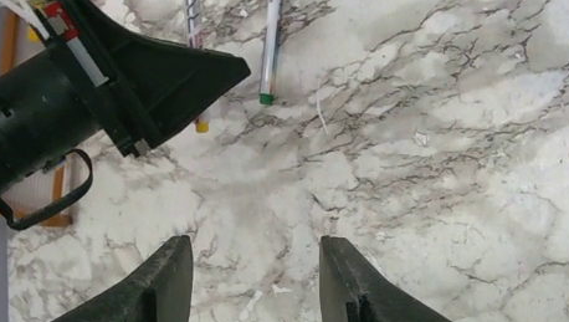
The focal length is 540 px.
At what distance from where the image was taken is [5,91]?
293 millimetres

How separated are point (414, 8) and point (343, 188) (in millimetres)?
126

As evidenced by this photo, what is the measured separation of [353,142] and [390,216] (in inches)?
2.26

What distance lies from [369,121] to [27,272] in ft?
1.71

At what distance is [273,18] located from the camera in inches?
16.25

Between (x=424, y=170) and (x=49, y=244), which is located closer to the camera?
(x=424, y=170)

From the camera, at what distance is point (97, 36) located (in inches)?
11.78

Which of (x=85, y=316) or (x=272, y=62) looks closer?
(x=85, y=316)

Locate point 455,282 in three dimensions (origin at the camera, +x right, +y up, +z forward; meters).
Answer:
(0.102, -0.073, 0.318)

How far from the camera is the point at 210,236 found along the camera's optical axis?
458mm

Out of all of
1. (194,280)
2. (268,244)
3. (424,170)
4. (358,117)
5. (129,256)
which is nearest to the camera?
(424,170)

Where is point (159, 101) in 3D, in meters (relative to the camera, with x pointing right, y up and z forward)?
(-0.077, 0.036, 0.332)

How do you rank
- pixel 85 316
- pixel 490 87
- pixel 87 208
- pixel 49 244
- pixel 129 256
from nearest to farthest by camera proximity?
pixel 85 316, pixel 490 87, pixel 129 256, pixel 87 208, pixel 49 244

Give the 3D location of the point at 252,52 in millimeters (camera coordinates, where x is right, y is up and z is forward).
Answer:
(-26, 86, 437)

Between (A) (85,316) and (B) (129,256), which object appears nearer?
(A) (85,316)

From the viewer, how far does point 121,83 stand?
308mm

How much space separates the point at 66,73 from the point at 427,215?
0.23m

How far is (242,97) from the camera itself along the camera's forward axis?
44.1 centimetres

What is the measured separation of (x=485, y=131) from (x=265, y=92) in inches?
6.66

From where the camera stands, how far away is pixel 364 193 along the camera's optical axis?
1.189 feet

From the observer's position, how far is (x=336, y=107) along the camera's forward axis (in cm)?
38.1

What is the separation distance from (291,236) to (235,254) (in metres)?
0.06

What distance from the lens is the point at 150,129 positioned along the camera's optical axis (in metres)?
0.32
